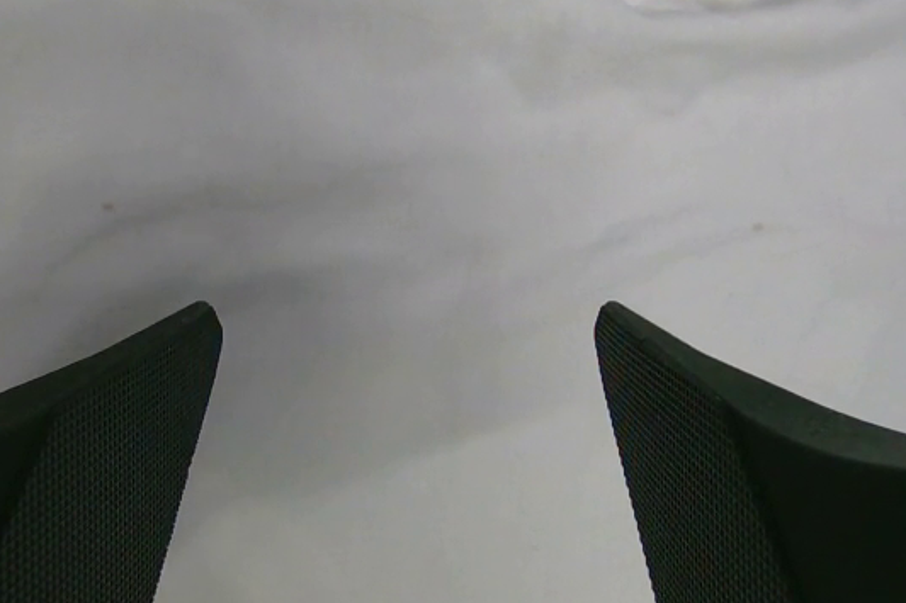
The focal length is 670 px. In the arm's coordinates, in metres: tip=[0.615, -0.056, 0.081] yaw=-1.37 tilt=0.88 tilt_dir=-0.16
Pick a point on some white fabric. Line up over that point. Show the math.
White fabric: pixel (413, 87)
Going straight down, the gripper lands at: (343, 285)
Gap right in the image ≈ 0.021 m
Gap up in the image ≈ 0.057 m
Image right, in the arm's axes = (cos(yaw), sin(yaw)) = (cos(-1.37), sin(-1.37)) = (0.199, -0.980)
Image up, in the arm's axes = (-sin(yaw), cos(yaw)) = (0.980, 0.199)
Move = gap right × image right + gap up × image up = 0.021 × (0.199, -0.980) + 0.057 × (0.980, 0.199) = (0.060, -0.009) m
Target = tip + move = (0.615, -0.056) + (0.060, -0.009) = (0.675, -0.065) m
Length of the move = √(0.060² + (-0.009)²) = 0.061 m
Lined up before the move (within 0.02 m)? 0.061 ≥ 0.02, so no
